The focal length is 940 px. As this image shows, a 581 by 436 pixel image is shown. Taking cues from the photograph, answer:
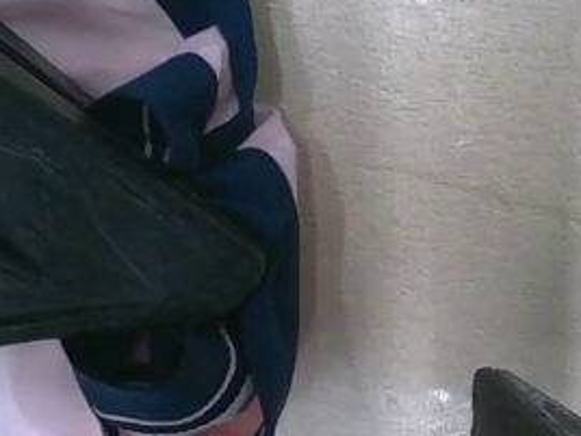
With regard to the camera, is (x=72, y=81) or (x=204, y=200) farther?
(x=72, y=81)

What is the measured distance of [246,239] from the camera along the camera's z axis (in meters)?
0.147

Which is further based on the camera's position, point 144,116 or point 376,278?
point 376,278

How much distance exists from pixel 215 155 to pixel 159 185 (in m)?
0.020

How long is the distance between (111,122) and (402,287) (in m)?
0.059

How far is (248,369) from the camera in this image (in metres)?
0.156

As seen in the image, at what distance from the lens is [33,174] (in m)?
0.133

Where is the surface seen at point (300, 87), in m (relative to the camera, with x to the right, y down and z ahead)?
(0.002, -0.023, 0.163)

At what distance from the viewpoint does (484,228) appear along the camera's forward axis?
0.531 feet

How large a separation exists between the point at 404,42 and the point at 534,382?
64 millimetres

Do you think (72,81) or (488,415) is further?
(72,81)

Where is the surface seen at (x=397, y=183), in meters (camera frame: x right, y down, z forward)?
(0.019, -0.006, 0.164)

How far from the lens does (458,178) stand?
16.1cm

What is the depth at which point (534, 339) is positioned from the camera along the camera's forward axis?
0.540 ft

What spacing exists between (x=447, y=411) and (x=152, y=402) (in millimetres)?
56

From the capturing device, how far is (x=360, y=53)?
0.523ft

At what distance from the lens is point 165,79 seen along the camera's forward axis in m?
0.152

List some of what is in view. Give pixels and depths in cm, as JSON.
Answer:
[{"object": "underwear", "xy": [274, 267], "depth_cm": 15.7}]
